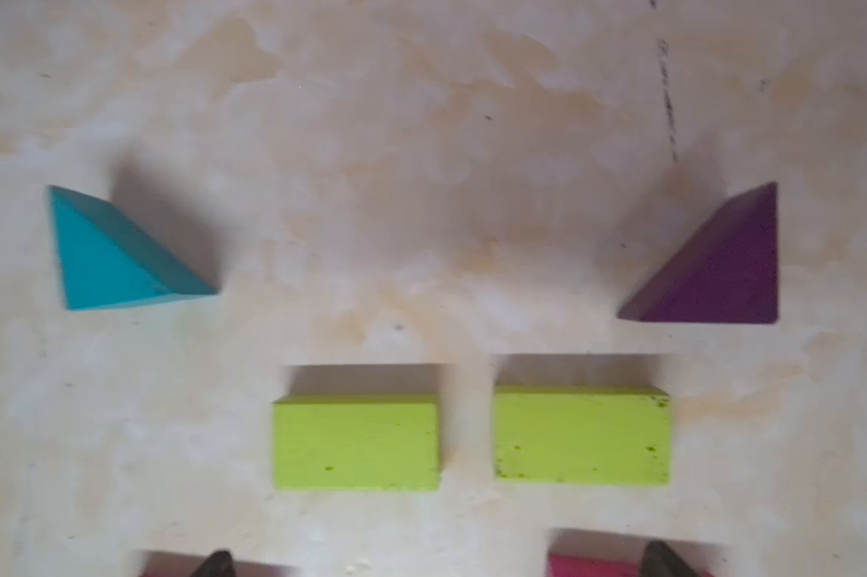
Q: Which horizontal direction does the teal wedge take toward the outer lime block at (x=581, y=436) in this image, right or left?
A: right
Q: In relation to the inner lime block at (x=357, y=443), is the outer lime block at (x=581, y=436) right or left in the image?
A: right
